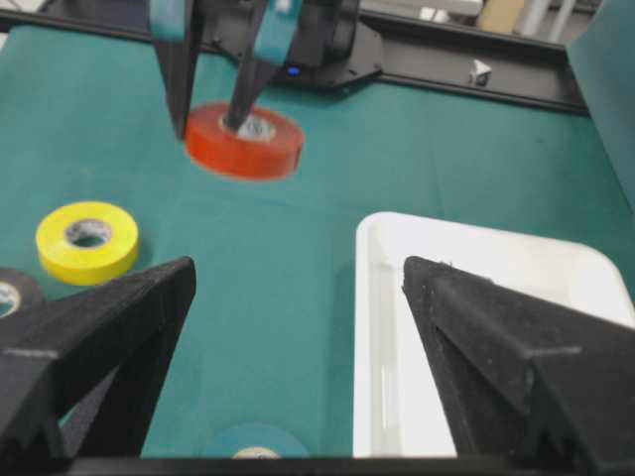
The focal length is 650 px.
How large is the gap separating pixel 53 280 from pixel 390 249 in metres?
0.258

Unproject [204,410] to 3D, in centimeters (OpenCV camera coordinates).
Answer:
(-7.0, 10.4, 41.1)

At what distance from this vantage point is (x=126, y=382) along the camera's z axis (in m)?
0.126

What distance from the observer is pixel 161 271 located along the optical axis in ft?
0.445

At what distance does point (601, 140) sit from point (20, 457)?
0.753 meters

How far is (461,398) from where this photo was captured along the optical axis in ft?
0.402

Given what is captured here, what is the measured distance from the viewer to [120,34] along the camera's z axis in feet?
2.320

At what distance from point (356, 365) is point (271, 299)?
100 millimetres

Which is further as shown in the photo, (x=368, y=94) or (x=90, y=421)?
(x=368, y=94)

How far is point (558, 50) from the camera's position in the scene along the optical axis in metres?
0.852

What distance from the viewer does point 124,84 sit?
650mm

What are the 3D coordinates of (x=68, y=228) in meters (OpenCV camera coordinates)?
(-0.184, -0.014, 0.481)

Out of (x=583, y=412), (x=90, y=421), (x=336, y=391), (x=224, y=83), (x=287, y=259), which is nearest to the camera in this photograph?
(x=583, y=412)

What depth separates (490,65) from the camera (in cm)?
81.8

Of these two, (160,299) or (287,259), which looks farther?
(287,259)

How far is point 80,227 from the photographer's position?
490 millimetres

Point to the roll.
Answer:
[243,144]

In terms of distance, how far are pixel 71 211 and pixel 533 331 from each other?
1.488 feet
